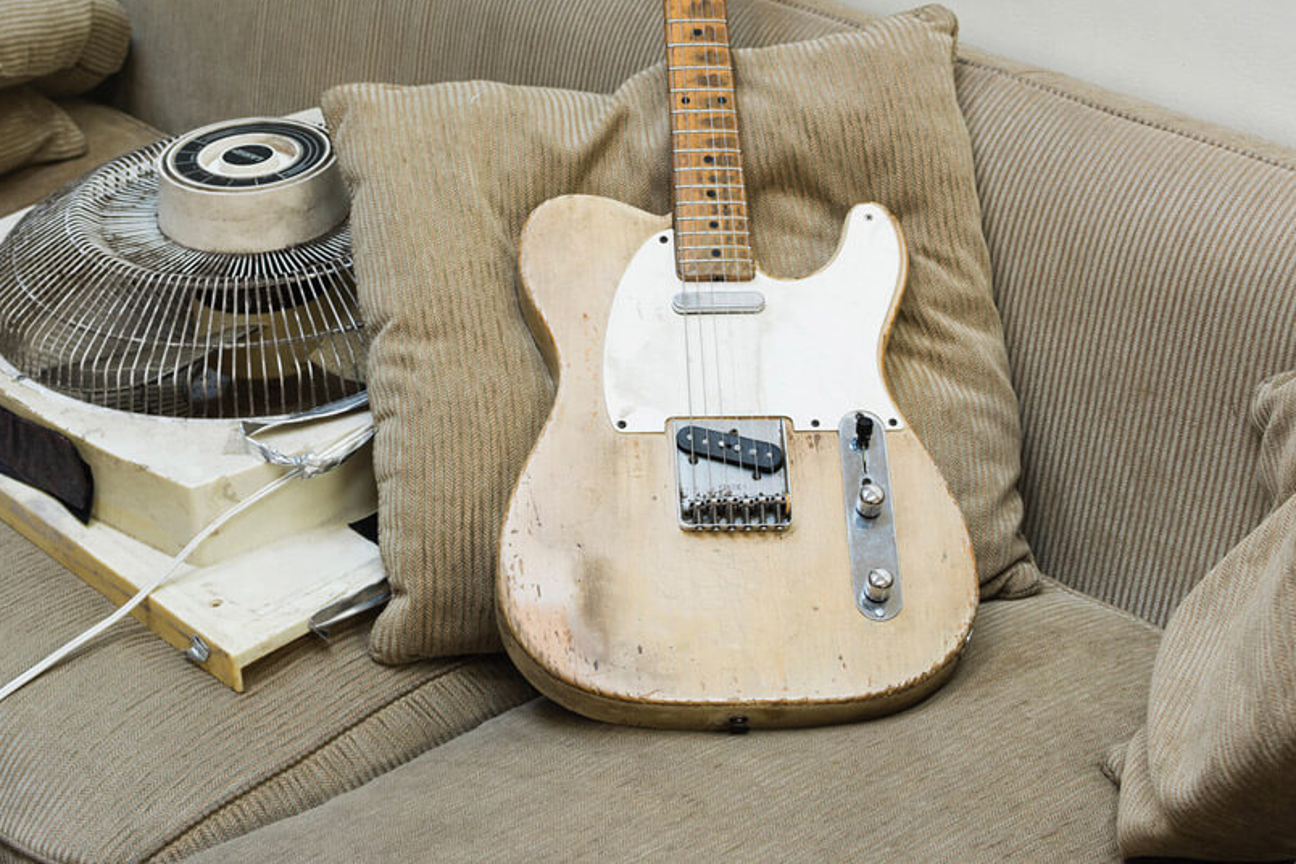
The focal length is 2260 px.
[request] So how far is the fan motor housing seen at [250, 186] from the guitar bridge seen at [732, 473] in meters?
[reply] around 0.45 meters
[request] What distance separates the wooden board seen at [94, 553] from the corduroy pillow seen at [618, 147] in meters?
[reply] around 0.49 meters
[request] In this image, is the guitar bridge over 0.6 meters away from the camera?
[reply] yes
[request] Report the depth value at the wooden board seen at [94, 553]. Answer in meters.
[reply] around 1.66 meters
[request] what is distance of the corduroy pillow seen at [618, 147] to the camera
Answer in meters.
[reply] around 1.67 meters
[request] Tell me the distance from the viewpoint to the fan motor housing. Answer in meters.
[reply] around 1.72 meters
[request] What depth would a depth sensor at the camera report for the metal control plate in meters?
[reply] around 1.51 meters
